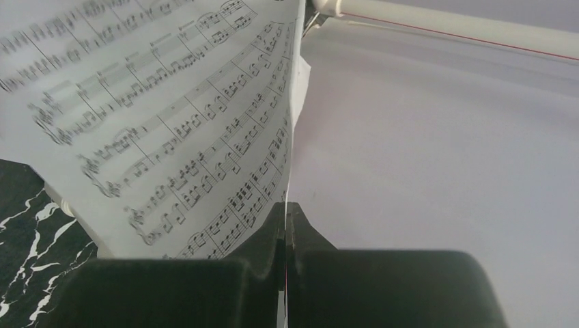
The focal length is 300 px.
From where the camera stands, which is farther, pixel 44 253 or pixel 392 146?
pixel 392 146

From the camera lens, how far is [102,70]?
0.682ft

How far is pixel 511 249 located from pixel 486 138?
130 mm

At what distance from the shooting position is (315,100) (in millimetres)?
455

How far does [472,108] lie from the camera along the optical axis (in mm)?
370

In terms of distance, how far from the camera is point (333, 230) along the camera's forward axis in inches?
14.01

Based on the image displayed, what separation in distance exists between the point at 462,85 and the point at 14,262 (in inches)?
21.15

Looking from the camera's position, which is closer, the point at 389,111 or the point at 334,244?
the point at 334,244

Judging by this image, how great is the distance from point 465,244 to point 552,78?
235mm

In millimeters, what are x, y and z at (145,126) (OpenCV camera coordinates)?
(-104, -29, 212)

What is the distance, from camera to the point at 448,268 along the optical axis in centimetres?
3.3

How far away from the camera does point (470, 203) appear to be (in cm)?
32.0

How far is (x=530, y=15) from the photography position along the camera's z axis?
0.323m

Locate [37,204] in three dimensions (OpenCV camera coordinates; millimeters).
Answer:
(-231, 34, 268)

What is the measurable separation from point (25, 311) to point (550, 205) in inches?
21.49

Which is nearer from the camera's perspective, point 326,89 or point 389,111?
point 389,111

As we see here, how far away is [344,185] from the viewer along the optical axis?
0.377 metres

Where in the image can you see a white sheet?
(171,123)
